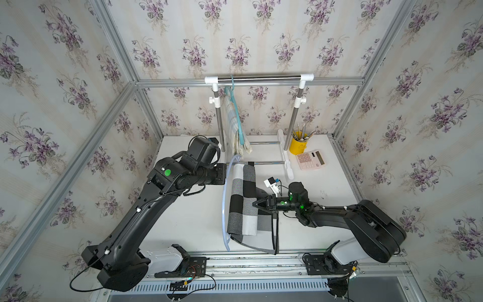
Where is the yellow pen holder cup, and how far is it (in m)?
(298, 143), 1.055 m
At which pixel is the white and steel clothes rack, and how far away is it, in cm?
(214, 81), 73.9 cm
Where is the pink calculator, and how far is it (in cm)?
(314, 159), 108.0 cm
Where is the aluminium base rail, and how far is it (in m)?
(253, 267), 0.760 m
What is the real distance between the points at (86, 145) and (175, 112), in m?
0.56
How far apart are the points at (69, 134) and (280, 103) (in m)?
0.97
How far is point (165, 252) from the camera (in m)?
0.58
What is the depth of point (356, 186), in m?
1.05
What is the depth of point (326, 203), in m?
0.94
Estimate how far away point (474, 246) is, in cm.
55.1
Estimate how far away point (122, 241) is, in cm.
37.1
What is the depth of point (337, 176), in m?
1.04
